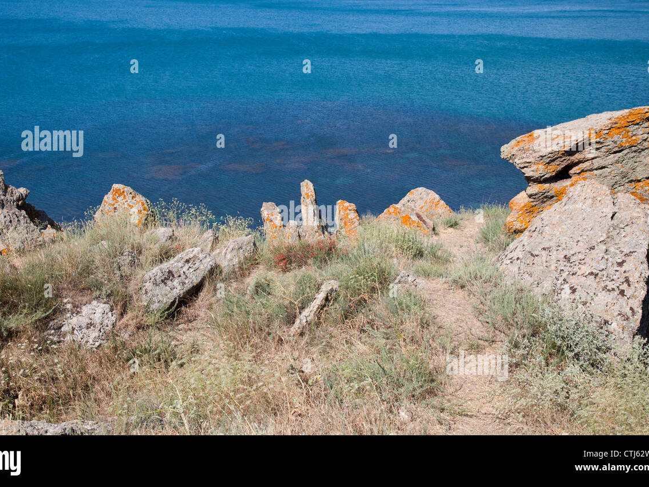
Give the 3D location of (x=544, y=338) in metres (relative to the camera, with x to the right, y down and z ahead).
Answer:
(2.08, 0.90, 4.64)

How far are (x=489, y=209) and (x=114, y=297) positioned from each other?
803 centimetres

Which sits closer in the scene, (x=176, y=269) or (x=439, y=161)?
(x=176, y=269)

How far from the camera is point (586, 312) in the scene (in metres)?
4.55

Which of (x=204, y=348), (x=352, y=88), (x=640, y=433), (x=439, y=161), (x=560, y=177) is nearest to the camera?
(x=640, y=433)

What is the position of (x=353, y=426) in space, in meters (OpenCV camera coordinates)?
(0.22, 1.37, 3.63)

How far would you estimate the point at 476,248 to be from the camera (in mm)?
8332

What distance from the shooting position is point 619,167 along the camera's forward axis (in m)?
7.99

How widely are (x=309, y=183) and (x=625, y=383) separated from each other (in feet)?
26.7

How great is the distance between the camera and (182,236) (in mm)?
8888

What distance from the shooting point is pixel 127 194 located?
9.97 m

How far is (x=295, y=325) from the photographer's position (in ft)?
17.9

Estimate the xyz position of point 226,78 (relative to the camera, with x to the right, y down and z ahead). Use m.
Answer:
(-10.12, -17.05, 49.52)

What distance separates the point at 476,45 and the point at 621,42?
15.4 meters

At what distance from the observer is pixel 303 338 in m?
5.32

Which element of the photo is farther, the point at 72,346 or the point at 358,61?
the point at 358,61

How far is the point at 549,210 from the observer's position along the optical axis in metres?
6.01

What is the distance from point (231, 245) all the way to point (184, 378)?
3669 millimetres

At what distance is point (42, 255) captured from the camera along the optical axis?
7100mm

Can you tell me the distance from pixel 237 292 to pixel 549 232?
4013 mm

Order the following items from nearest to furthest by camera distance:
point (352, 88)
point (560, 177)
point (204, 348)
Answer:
point (204, 348) < point (560, 177) < point (352, 88)

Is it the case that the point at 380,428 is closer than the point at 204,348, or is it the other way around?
the point at 380,428

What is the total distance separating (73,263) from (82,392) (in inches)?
105
